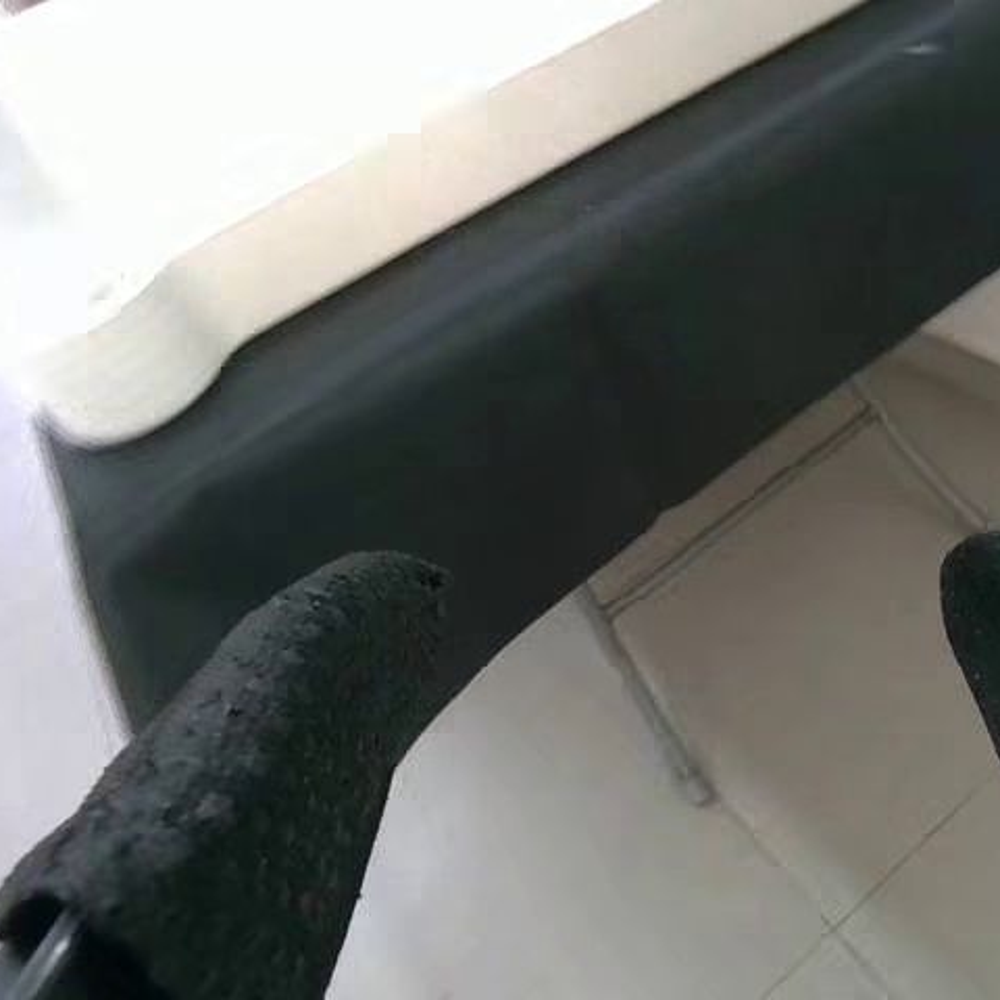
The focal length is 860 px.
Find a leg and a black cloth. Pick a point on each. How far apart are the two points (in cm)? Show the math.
Leg: pixel (688, 776), depth ≈ 85.9 cm
Black cloth: pixel (492, 407), depth ≈ 26.0 cm
Offset across the image ≈ 31.9 cm
Depth offset = 85.9 - 26.0 = 59.9 cm
Straight-line distance = √(offset across the image² + depth offset²) = √(31.9² + 59.9²) = 67.9 cm
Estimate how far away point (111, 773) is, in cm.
6.1
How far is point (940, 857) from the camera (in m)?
0.77
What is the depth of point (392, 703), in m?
0.09
